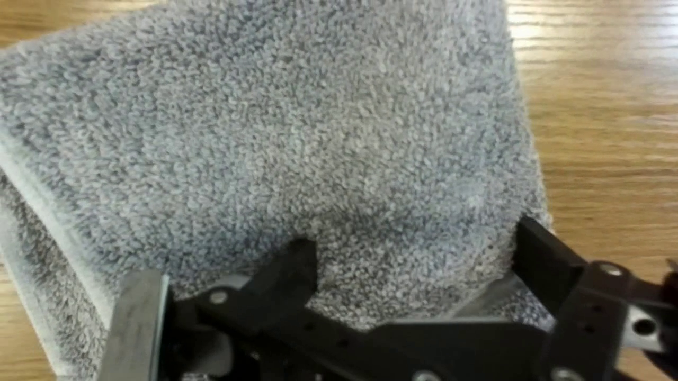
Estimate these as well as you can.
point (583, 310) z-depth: 3.6 in
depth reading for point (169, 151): 5.6 in
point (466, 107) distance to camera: 5.9 in
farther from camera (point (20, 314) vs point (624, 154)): point (624, 154)
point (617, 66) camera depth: 7.2 in
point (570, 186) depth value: 7.4 in
